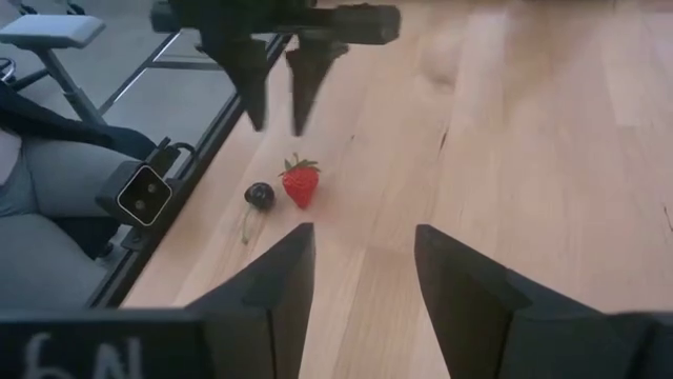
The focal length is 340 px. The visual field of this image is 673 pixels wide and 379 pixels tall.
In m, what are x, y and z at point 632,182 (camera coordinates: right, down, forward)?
(0.238, -0.005, 0.267)

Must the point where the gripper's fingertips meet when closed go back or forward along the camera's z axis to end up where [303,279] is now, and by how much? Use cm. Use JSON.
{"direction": "back", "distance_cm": 2.8}

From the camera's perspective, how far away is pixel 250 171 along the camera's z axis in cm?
34.8

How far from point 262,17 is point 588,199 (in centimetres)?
28.5

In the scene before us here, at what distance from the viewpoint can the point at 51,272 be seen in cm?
69.2

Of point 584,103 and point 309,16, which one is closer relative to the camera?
point 309,16

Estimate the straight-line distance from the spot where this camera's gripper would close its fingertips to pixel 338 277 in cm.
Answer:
16.2

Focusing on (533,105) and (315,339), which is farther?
(533,105)

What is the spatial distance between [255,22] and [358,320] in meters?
0.227

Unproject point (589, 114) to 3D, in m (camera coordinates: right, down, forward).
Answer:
(0.240, -0.070, 0.314)

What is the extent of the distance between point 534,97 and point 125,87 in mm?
2656

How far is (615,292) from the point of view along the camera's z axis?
223mm

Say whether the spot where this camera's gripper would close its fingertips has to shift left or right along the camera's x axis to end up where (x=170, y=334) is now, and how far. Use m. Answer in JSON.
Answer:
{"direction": "left", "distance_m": 0.027}

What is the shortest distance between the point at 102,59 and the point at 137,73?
0.529m

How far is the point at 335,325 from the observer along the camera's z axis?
0.242 meters

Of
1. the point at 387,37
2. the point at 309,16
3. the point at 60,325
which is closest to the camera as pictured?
the point at 60,325

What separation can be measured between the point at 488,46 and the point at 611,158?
19.1 centimetres

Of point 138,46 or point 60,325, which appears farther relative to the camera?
point 138,46

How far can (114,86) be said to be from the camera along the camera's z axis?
2369 millimetres

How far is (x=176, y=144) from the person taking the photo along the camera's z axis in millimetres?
349

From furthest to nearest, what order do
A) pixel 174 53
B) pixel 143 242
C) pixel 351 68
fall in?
pixel 174 53 → pixel 351 68 → pixel 143 242

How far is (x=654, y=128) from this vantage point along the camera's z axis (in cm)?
29.2

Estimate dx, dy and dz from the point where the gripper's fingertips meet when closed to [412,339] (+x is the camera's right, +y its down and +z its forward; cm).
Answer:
(4.3, 8.3, 11.9)

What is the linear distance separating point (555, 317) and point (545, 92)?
1.170 feet

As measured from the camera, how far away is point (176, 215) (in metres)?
0.329

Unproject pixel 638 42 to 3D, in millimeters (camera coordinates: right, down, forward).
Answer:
(327, -156, 359)

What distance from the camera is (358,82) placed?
1.320 ft
